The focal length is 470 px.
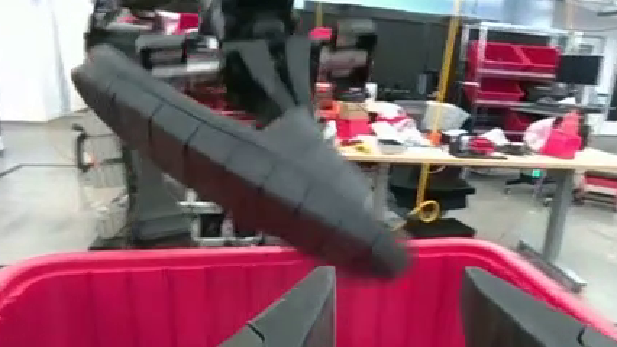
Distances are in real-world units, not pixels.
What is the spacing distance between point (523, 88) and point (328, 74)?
480.1cm

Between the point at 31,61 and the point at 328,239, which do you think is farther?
the point at 31,61

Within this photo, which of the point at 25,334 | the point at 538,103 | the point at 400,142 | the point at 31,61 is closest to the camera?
the point at 25,334

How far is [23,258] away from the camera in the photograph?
2674 millimetres

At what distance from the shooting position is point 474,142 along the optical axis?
253.0 cm

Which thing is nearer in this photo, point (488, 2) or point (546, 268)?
point (546, 268)

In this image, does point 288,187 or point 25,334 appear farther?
point 25,334

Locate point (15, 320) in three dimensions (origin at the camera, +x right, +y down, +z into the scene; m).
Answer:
(-0.210, 0.106, 0.350)

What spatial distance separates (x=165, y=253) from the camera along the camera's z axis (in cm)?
41.2

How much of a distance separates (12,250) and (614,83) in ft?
20.306

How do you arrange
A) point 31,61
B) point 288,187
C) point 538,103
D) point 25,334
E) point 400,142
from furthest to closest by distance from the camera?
point 31,61, point 538,103, point 400,142, point 25,334, point 288,187

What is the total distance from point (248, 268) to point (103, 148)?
2486 millimetres

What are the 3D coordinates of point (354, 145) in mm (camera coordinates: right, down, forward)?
(242, -144, 2447)

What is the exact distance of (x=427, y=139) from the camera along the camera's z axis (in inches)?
102.08

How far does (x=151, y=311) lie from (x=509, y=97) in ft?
15.513

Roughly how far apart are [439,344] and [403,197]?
2.323 meters

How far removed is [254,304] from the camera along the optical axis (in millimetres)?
426

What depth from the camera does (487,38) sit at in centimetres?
474.0

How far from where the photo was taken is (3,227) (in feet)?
10.106

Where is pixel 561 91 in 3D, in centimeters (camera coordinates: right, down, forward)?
(250.5, -81.3, 449.8)

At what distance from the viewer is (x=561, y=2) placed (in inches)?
214.94

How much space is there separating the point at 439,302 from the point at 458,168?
2.673 metres

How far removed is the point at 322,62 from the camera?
38.4 cm
